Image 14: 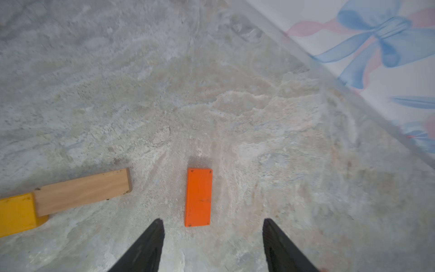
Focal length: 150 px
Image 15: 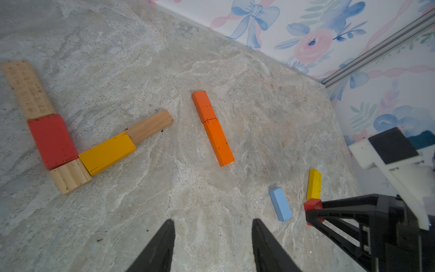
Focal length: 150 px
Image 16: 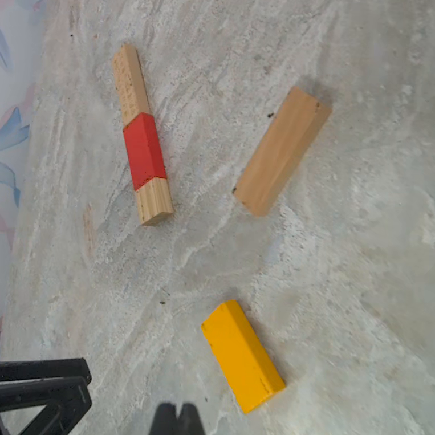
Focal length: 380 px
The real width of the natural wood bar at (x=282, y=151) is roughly 1.1 in.
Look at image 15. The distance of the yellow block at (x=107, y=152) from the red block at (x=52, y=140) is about 2.3 in.
